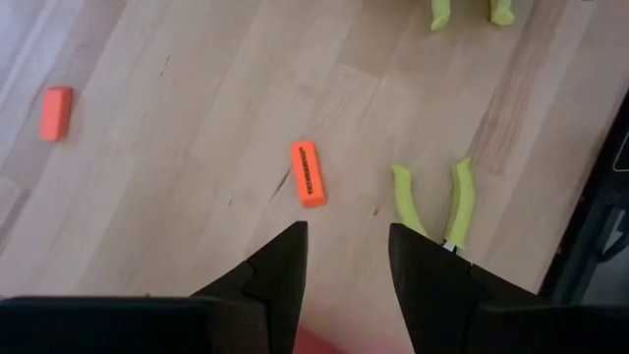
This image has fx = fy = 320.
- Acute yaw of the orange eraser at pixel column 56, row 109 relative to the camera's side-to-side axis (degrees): 86
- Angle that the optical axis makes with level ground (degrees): 80
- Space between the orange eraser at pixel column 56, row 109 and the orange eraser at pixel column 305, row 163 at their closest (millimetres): 243
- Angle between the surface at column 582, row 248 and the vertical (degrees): 87
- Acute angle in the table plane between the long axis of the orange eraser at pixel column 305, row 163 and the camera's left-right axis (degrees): 78
